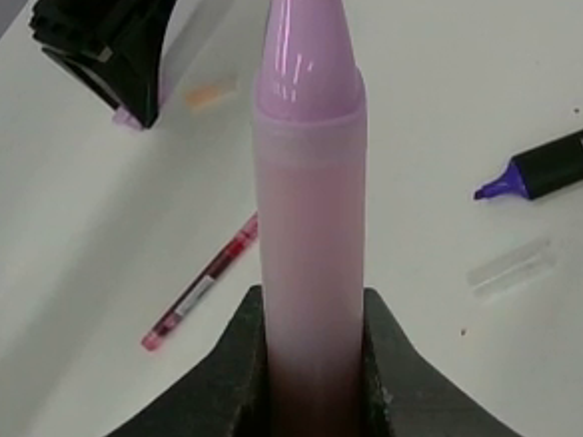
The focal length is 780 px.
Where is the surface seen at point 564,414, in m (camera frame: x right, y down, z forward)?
(0.125, 0.090, 0.353)

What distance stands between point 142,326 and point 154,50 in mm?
188

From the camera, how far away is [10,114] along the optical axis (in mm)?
669

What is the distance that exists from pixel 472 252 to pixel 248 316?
0.300 m

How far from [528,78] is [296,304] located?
0.375 metres

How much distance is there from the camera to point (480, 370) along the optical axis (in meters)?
0.381

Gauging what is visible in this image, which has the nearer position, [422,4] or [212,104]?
[422,4]

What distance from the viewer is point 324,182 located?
0.301 ft

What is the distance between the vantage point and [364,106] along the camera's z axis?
9.1cm

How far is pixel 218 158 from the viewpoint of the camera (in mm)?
530

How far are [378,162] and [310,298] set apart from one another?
14.50 inches

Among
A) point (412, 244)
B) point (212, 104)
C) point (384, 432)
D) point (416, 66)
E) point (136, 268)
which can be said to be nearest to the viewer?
point (384, 432)

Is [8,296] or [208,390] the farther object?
[8,296]

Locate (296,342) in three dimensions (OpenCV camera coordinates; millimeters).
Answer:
(1, 17, 107)

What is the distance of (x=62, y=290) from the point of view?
21.41 inches

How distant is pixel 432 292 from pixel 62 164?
1.071 feet

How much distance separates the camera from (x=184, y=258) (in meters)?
0.504

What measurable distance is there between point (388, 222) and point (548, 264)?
0.312ft

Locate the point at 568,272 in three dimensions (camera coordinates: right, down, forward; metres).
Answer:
(0.137, 0.027, 0.381)

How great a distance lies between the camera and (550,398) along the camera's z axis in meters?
0.359

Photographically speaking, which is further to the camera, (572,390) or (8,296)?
(8,296)

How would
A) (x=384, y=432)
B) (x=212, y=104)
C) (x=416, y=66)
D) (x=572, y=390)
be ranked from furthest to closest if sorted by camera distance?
(x=212, y=104) > (x=416, y=66) > (x=572, y=390) > (x=384, y=432)

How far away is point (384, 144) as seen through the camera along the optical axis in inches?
18.44
